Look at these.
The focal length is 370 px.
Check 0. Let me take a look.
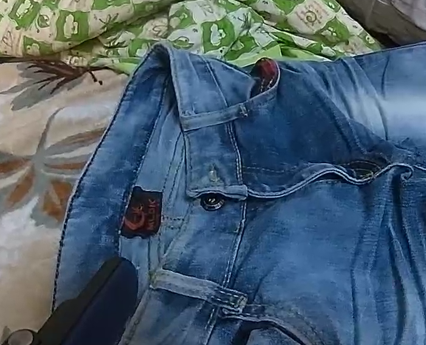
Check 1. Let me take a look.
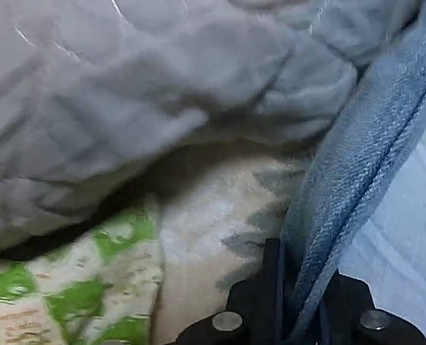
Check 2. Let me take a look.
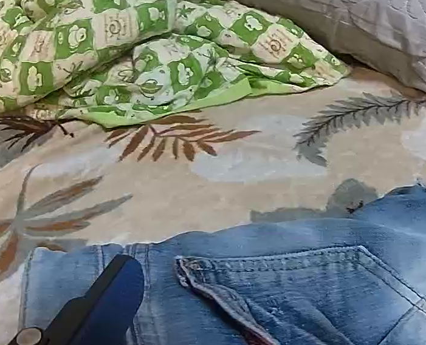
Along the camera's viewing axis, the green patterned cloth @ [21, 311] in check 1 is 17.4 centimeters out.
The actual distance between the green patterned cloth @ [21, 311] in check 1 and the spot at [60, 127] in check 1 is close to 11.1 centimeters.
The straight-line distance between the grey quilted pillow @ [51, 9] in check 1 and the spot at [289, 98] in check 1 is 10.2 centimeters.
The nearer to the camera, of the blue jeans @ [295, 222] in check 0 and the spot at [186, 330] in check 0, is the spot at [186, 330] in check 0.
